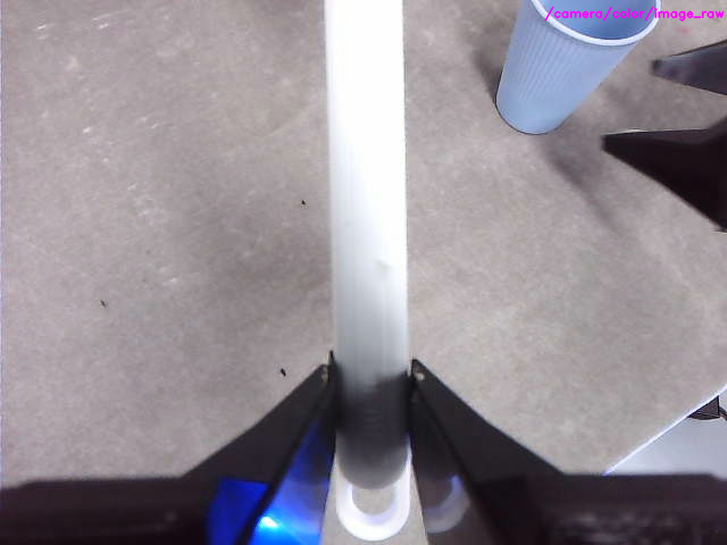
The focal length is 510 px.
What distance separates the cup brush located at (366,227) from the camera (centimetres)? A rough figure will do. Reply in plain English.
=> Approximately 11 cm.
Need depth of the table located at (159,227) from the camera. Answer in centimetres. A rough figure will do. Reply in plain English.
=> I'd estimate 35 cm.
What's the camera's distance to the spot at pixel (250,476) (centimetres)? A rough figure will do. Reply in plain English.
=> Looks like 8 cm.
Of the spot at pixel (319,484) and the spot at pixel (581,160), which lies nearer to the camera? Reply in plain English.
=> Should be the spot at pixel (319,484).
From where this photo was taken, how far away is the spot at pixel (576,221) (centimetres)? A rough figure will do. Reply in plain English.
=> That's 38 cm.
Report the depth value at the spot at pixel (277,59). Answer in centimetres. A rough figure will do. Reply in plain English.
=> About 41 cm.
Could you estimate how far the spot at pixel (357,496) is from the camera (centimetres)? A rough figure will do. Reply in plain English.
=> 13 cm.
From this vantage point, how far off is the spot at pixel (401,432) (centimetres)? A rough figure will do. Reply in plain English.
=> 12 cm, roughly.
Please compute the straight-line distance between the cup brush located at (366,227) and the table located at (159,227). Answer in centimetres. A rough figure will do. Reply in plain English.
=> I get 28 cm.
